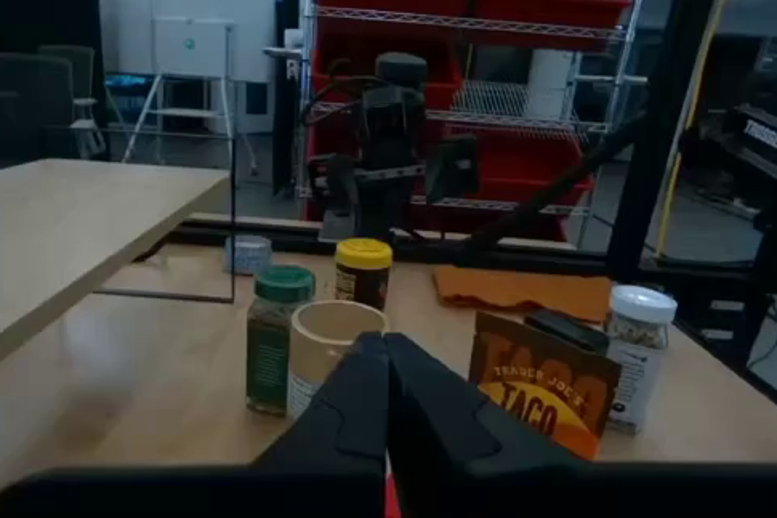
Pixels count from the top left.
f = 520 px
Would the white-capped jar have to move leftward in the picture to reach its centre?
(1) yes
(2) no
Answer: 1
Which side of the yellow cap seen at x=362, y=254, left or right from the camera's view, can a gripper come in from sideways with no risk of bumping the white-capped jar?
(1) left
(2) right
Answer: 1
